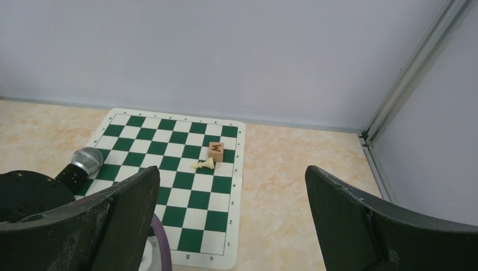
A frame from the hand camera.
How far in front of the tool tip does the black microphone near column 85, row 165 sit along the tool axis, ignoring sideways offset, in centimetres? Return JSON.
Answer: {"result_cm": 16.3}
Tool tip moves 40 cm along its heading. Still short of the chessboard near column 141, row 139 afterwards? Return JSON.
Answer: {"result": false}
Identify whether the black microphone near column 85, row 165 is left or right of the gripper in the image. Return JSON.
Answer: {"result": "left"}
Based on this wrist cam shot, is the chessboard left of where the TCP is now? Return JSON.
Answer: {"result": true}
